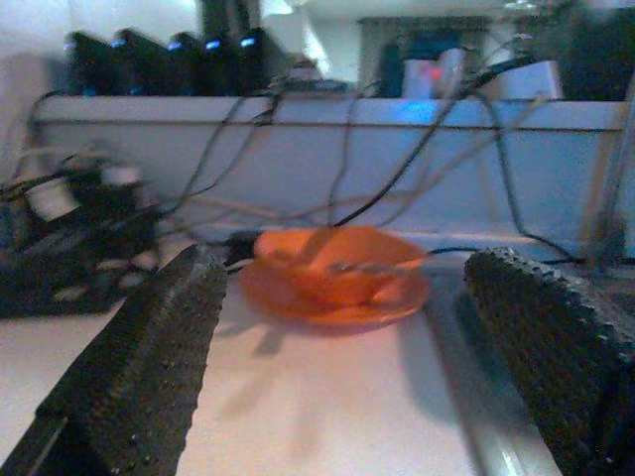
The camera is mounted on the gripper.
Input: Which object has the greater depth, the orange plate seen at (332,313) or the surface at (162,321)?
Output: the orange plate seen at (332,313)
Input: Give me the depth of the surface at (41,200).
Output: 20.2 in
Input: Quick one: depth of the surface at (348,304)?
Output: 16.8 in
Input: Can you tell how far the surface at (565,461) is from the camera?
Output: 2.6 in
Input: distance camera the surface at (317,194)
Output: 23.8 in
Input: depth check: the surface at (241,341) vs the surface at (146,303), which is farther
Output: the surface at (241,341)
